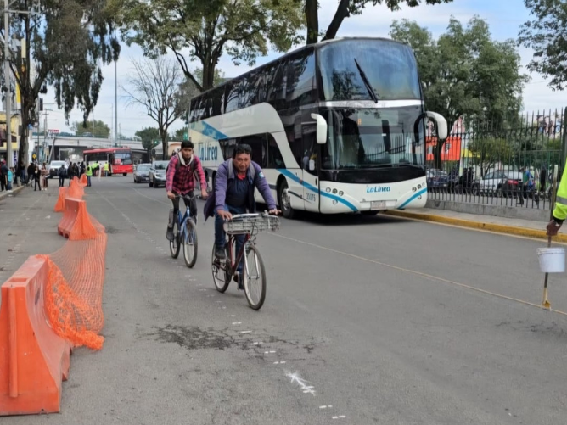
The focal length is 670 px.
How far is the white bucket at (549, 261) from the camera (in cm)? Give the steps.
Endpoints: (538, 260), (565, 260)
Physical span: about 23.6 cm
Span in the image = 565 - 538 = 27 px
Distance = focal length * physical span / span in the image = 670 * 23.6 / 27 = 585.6 cm
